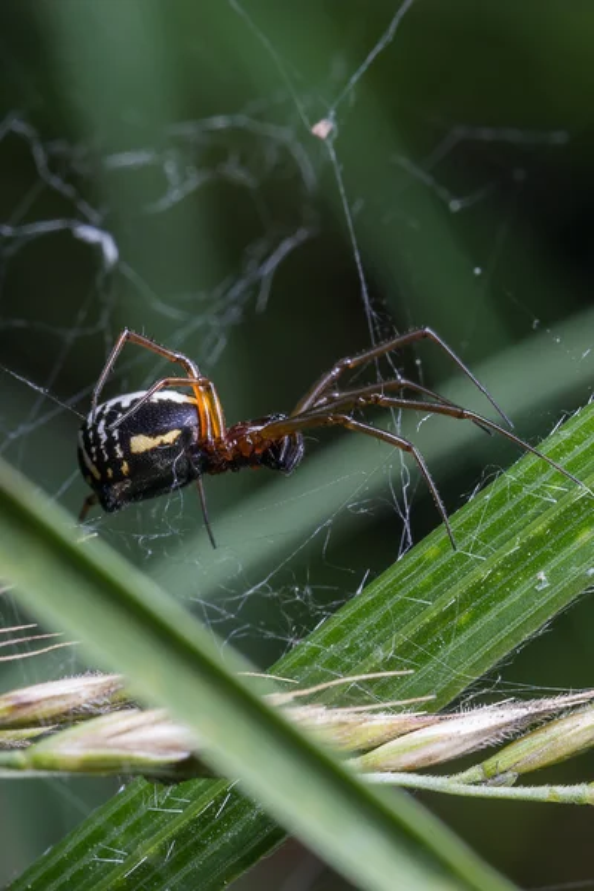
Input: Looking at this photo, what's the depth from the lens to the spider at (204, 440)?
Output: 1.4 in
